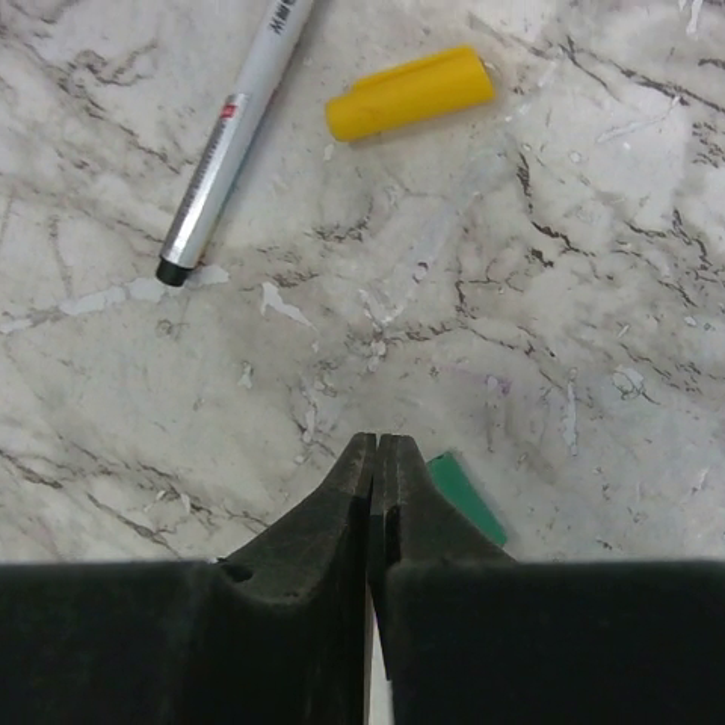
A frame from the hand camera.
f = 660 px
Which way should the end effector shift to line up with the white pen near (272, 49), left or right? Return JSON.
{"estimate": "left"}

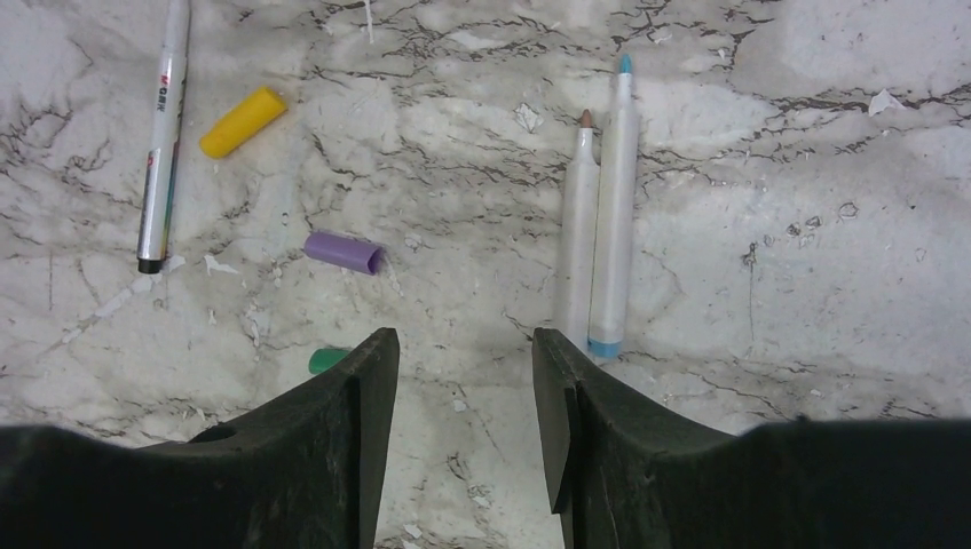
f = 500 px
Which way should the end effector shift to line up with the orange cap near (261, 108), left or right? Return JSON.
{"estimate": "left"}

